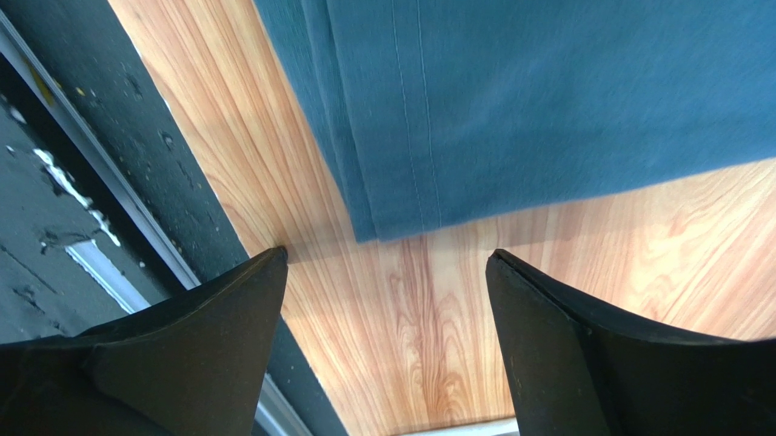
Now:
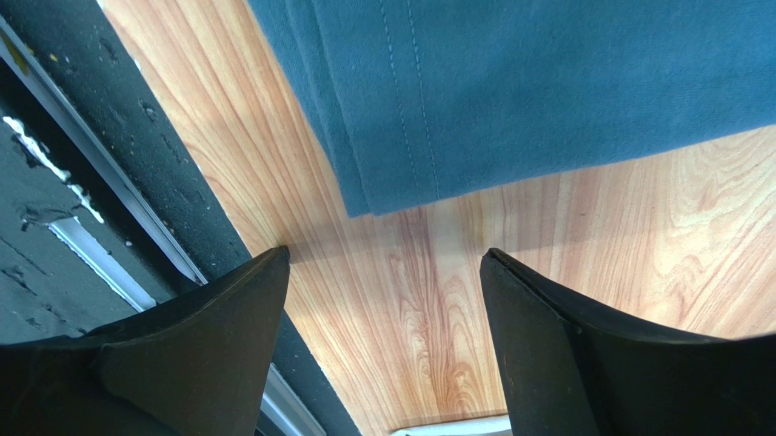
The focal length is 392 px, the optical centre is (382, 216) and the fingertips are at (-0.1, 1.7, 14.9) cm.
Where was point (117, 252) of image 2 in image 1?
[130, 273]
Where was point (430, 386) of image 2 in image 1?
[421, 395]
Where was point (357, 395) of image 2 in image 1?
[351, 404]
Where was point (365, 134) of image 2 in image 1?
[376, 170]
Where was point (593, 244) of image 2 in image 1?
[577, 265]
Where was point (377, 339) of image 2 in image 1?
[374, 352]
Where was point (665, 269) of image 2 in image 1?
[640, 287]
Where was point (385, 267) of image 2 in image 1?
[385, 285]
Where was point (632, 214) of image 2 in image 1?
[612, 239]
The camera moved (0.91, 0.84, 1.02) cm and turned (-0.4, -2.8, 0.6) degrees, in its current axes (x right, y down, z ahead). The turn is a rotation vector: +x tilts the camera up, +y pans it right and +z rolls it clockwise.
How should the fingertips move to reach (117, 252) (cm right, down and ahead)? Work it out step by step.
In image 1: (130, 273)
Lens distortion: small
Without the rotation = (130, 273) rotated by (0.4, 2.8, -0.6) degrees = (157, 271)
Parallax in x = 157 - 117 = 40 px
Pixels from centre = 157 - 382 = -225 px
Depth = (focal length · move right - pixels from centre · move ahead) / parallax = (392 · 0.91 - (-225) · 1.02) / 40 = (356.72 - (-229.5)) / 40 = 586.22 / 40 = 14.7 cm
Right of the camera ≈ -10.1 cm
Down from the camera ≈ 1.4 cm
Offset = (right, down, depth) - fingertips = (-10.1, 1.4, 14.7) - (-0.1, 1.7, 14.9) = (-10.0, -0.3, -0.2) cm
Would the fingertips close on that exact spot? no
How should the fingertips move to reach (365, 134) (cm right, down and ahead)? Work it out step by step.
In image 1: (376, 170)
Lens distortion: small
Without the rotation = (376, 170) rotated by (0.4, 2.8, -0.6) degrees = (395, 167)
Parallax in y = 167 - 134 = 33 px
Pixels from centre = 167 - 216 = -49 px
Depth = (focal length · move down - pixels from centre · move ahead) / parallax = (392 · 0.84 - (-49) · 1.02) / 33 = (329.28 - (-49.98)) / 33 = 379.26 / 33 = 11.5 cm
Right of the camera = (x - centre x) · depth / focal length = (365 - 382) · 11.5 / 392 = -0.5 cm
Down from the camera = (y - centre y) · depth / focal length = (134 - 216) · 11.5 / 392 = -2.4 cm
Offset = (right, down, depth) - fingertips = (-0.5, -2.4, 11.5) - (-0.1, 1.7, 14.9) = (-0.4, -4.1, -3.4) cm
Would the fingertips close on that exact spot? no
